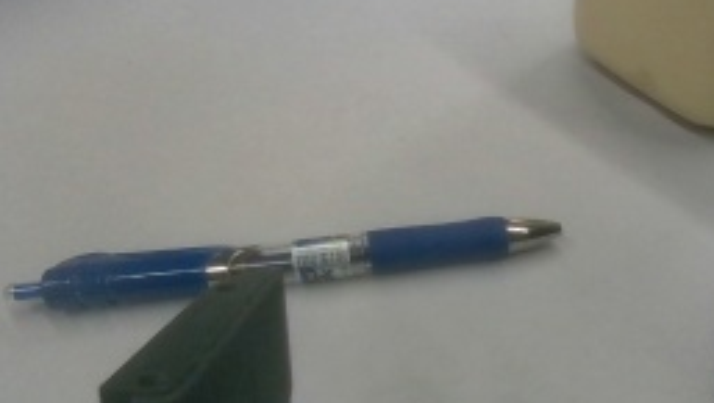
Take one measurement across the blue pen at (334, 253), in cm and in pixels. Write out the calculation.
Actual span ≈ 14.9 cm
Endpoints: (6, 289), (558, 229)
Span in the image = √((558 − 6)² + (289 − 229)²) = 555 px
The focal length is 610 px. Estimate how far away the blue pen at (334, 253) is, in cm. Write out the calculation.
Depth = focal length × actual span ÷ span in the image = 610 × 14.9 ÷ 555 = 16.4 cm
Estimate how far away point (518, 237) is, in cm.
16.8
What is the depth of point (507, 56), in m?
0.235
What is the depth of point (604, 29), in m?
0.208
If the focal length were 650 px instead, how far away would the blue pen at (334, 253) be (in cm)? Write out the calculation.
Depth = focal length × actual span ÷ span in the image = 650 × 14.9 ÷ 555 = 17.5 cm
